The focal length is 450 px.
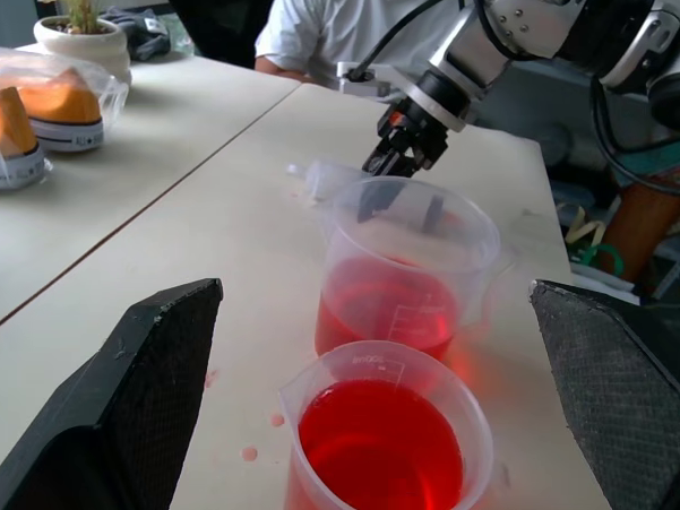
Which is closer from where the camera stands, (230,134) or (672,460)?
(672,460)

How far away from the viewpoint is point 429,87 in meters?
0.359

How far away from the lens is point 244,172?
0.459 metres

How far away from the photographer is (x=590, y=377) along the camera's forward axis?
78 millimetres

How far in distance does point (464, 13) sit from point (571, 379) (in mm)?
334

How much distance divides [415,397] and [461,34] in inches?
11.01

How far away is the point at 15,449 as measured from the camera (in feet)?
0.179

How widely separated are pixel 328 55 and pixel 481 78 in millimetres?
658

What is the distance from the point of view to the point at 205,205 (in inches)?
15.71

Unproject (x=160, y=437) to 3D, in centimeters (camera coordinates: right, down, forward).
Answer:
(-2.8, 2.8, 6.8)

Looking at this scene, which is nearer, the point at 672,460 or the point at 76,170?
the point at 672,460

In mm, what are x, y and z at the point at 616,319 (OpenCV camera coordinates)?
(44, 10, 71)

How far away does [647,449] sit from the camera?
0.063 metres

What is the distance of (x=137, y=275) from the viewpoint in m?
0.313

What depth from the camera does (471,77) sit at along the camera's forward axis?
1.166ft

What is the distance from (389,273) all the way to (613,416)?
141 millimetres

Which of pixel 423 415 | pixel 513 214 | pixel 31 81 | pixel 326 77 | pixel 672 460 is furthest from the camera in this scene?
pixel 326 77

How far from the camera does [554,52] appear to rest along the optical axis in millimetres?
315

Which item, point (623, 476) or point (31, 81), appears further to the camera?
point (31, 81)

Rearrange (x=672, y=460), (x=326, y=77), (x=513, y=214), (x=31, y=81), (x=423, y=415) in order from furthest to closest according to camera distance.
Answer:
(x=326, y=77) → (x=513, y=214) → (x=31, y=81) → (x=423, y=415) → (x=672, y=460)

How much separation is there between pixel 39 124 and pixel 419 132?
0.339 metres

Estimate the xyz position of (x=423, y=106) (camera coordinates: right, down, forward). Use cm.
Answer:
(6.7, -11.9, 36.0)

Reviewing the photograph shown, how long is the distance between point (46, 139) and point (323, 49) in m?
0.662
